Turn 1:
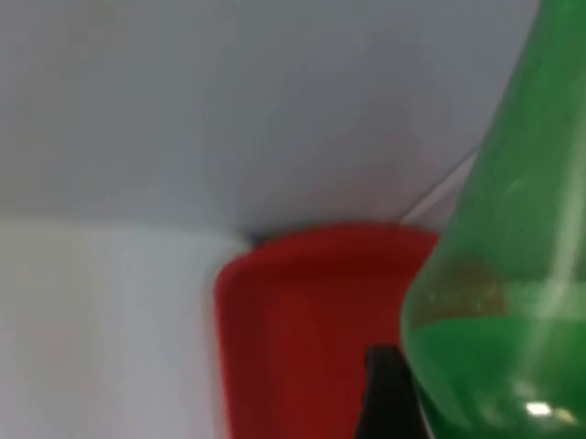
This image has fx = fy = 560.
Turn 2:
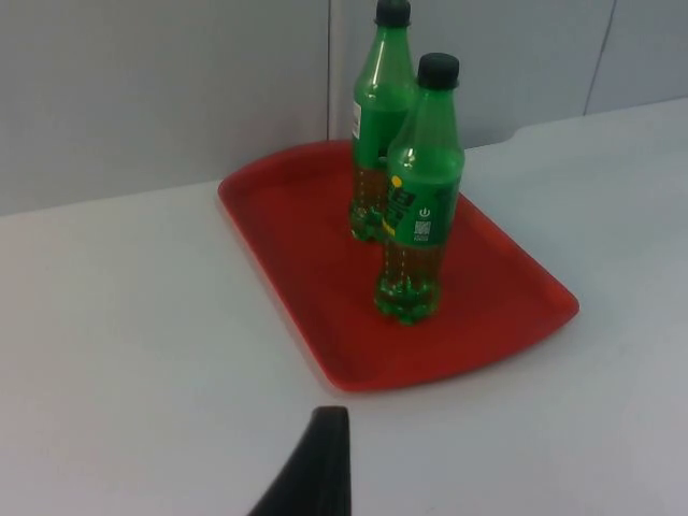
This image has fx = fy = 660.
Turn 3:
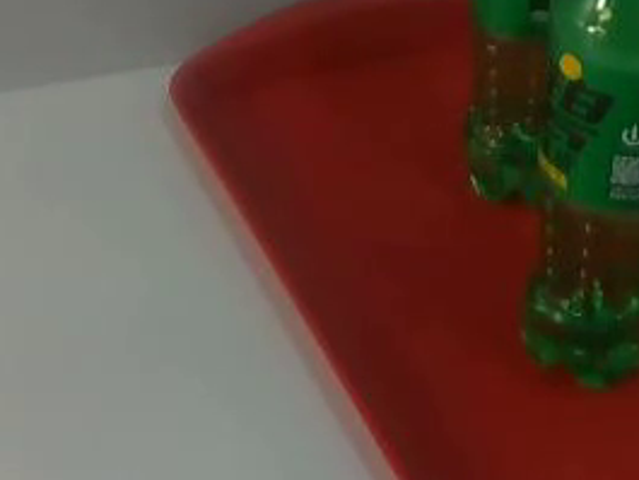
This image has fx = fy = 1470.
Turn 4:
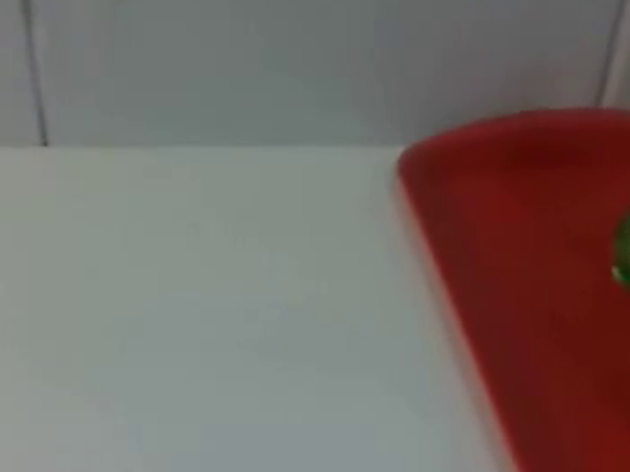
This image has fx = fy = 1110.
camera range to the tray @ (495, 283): 0.682 m
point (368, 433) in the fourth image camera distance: 0.575 m
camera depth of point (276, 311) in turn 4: 0.651 m
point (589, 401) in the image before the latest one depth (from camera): 0.586 m
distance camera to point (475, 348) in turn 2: 0.579 m
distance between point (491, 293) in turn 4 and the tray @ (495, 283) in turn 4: 0.011 m
